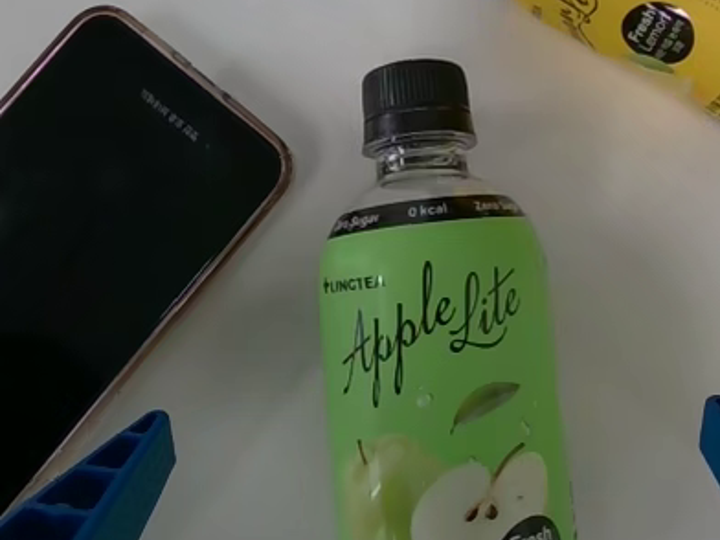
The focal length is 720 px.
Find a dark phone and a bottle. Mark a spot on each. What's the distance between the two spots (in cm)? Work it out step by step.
Dark phone: pixel (118, 180), depth ≈ 20.2 cm
Bottle: pixel (458, 535), depth ≈ 16.5 cm
Gap across the image ≈ 12.6 cm
Depth gap = 20.2 − 16.5 = 3.7 cm
Total distance = √(gap across the image² + depth gap²) = √(12.6² + 3.7²) = 13.1 cm
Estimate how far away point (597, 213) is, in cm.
23.6
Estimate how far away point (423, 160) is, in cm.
19.2
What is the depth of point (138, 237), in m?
0.200
